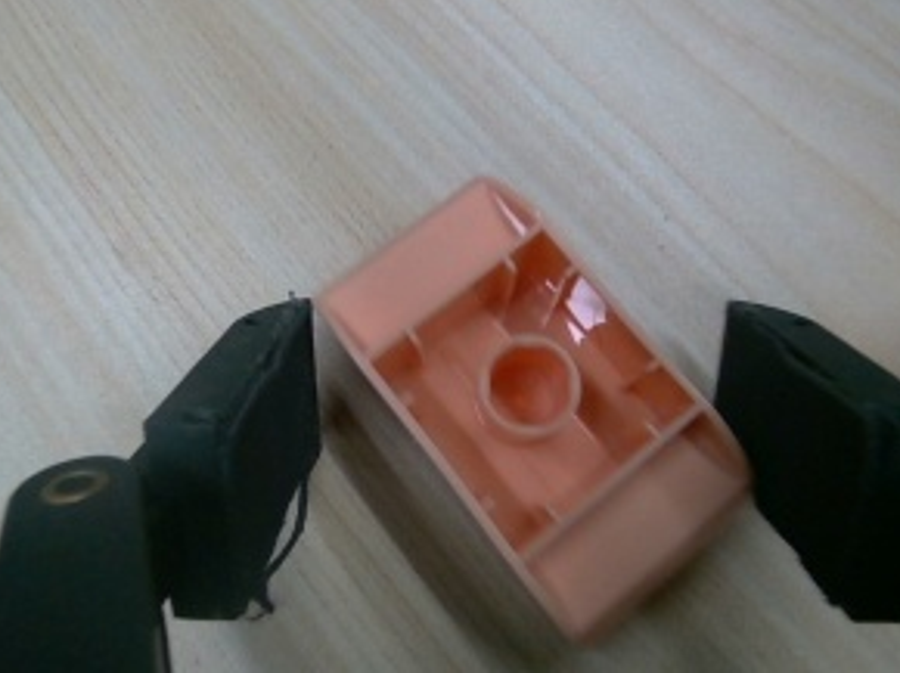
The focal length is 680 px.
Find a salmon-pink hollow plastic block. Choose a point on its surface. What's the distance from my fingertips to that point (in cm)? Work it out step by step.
Where the fingertips would meet: pixel (511, 339), depth ≈ 11.2 cm
Salmon-pink hollow plastic block: pixel (581, 448), depth ≈ 10.0 cm
Forward = object depth − fingertip depth = 10.0 − 11.2 = -1.2 cm
Right of the fingertips ≈ 1.0 cm
Down from the fingertips ≈ 1.5 cm
Straight-line distance = √(forward² + right² + down²) = √((-1.2)² + 1.0² + 1.5²) = 2.2 cm
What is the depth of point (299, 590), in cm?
10.1
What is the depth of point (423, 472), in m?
0.11
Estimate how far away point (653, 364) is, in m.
0.10
